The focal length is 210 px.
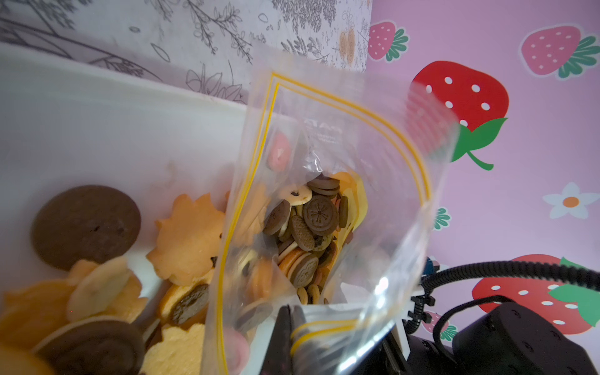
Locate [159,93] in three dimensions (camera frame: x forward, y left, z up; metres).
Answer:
(0.098, 0.062, 0.044)

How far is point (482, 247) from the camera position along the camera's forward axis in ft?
1.50

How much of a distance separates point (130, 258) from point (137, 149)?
46 millimetres

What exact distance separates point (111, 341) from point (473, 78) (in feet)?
1.93

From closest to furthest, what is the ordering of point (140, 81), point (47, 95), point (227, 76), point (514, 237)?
point (47, 95) → point (140, 81) → point (227, 76) → point (514, 237)

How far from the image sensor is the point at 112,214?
8.4 centimetres

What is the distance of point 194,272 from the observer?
11.3 centimetres

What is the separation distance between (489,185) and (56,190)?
0.60m

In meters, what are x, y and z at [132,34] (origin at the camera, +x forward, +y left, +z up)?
(0.086, 0.066, 0.062)

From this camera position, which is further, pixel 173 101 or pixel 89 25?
pixel 173 101

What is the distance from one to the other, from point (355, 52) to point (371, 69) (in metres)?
0.16

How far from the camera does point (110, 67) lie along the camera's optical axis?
8.2cm

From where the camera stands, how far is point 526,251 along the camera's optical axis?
1.387 feet

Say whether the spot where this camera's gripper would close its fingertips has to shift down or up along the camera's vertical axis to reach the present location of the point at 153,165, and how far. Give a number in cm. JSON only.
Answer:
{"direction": "up", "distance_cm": 6.3}

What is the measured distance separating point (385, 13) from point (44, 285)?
0.61m

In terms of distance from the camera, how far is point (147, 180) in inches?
3.79

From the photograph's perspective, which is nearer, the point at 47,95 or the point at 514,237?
the point at 47,95

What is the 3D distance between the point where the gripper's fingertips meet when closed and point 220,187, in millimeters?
82

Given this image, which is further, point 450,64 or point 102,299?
point 450,64

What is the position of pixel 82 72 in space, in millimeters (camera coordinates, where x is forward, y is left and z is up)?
(75, 75, 41)

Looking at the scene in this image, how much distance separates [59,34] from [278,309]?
0.15 meters

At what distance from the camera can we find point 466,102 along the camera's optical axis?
0.42 meters

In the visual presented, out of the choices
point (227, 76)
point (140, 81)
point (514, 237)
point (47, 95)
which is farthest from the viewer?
point (514, 237)

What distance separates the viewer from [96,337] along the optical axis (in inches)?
2.70

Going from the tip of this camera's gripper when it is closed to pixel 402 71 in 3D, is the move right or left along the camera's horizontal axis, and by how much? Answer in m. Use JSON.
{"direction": "right", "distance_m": 0.240}

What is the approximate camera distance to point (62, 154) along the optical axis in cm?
7.2

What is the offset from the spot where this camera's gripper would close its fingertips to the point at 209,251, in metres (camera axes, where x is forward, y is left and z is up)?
(0.025, 0.048, 0.020)
